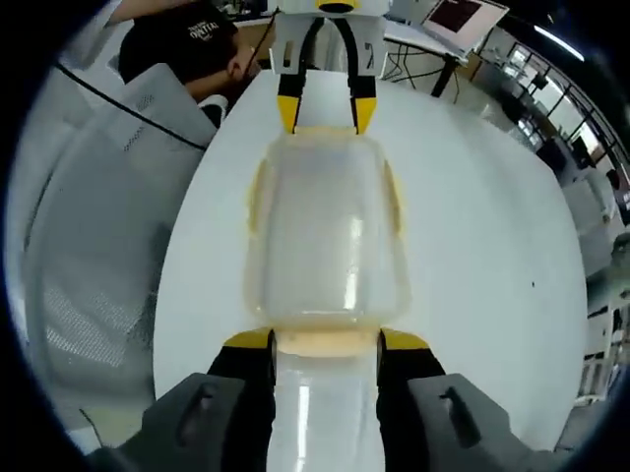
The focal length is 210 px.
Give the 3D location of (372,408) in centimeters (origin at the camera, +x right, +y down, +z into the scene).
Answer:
(5.3, 18.2, 16.3)

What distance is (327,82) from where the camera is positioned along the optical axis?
0.367 metres

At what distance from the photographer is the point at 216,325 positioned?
0.597 feet

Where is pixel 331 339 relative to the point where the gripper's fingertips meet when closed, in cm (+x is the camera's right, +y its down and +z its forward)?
(-0.6, 0.4, -1.5)

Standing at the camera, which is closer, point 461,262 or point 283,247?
point 283,247

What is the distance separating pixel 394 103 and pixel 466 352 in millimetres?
470

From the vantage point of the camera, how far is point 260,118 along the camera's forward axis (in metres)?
0.297

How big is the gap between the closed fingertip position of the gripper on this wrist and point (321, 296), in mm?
47

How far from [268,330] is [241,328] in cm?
10.7

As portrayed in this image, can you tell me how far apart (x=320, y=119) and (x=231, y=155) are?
0.156m

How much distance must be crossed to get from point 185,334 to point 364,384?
19.8cm

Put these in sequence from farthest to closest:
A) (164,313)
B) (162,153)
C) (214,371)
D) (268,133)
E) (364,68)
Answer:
(268,133)
(162,153)
(164,313)
(364,68)
(214,371)

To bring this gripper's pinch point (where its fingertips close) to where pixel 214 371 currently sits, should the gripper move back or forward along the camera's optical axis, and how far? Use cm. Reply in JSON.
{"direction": "back", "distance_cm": 6.4}

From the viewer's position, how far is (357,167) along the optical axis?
0.217 metres

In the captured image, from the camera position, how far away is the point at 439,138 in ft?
1.091

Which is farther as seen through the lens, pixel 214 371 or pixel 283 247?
pixel 283 247

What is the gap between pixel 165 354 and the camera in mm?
159

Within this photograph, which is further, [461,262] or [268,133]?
[268,133]

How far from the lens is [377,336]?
0.356ft

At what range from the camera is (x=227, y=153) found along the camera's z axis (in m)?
0.263

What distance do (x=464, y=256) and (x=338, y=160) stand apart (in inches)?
8.31

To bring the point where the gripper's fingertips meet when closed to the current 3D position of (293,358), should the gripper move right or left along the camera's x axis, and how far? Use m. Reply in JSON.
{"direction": "left", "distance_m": 0.040}

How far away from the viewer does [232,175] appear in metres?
0.249

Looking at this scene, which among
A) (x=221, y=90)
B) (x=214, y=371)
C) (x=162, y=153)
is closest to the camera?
(x=214, y=371)

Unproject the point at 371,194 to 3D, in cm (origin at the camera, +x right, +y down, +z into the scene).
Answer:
(5.1, -4.7, 20.9)

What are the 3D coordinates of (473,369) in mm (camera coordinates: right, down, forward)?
(203, 175, 182)

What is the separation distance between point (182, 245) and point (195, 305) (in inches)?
2.92
